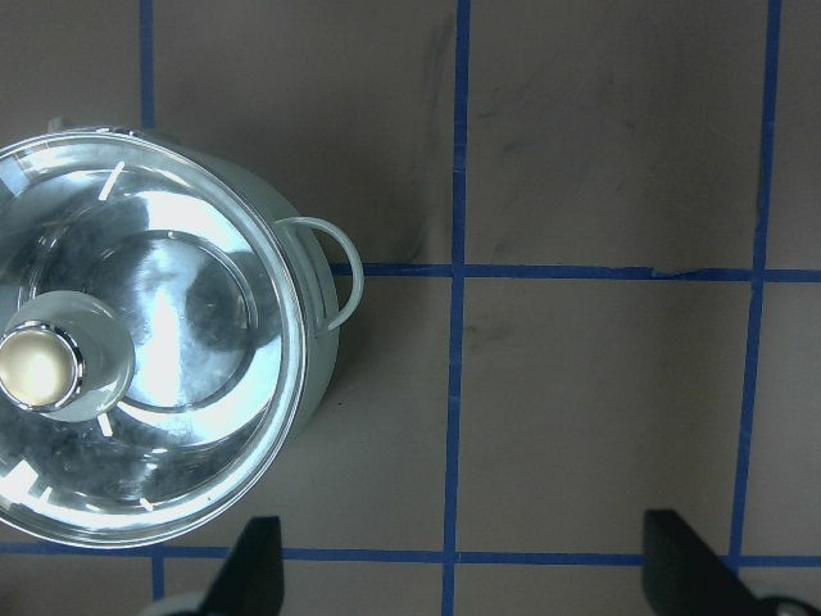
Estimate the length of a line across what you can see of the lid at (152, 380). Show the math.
Physical span ≈ 23.1 cm
Opposite edges: (152, 143), (152, 542)
Apparent span = 542 - 143 = 399 px
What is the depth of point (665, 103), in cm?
45.2
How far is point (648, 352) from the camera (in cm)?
47.3
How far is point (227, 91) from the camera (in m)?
0.453
